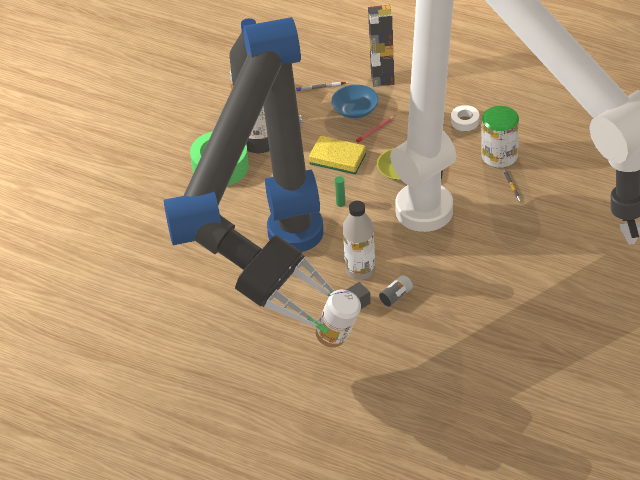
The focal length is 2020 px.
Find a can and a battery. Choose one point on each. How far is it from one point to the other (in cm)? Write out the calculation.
Can: at (500, 136), depth ≈ 403.3 cm
Battery: at (395, 290), depth ≈ 384.0 cm
Difference in the image plane ≈ 37.2 cm
Depth difference = 403.3 - 384.0 = 19.3 cm
Total distance = √(difference in the image plane² + depth difference²) = √(37.2² + 19.3²) = 41.9 cm
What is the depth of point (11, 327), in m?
3.867
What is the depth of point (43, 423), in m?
3.698
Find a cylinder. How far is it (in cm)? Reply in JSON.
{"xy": [340, 191], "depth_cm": 401.6}
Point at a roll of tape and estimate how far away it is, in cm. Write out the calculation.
Pixel: (465, 123)
Edge pixels: (451, 118), (478, 118)
Size in pixels = 478 - 451 = 27 px
Real size ≈ 5.6 cm
Distance = focal length × real size / size in pixels = 2020 × 5.6 / 27 = 419.0 cm
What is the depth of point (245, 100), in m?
3.689
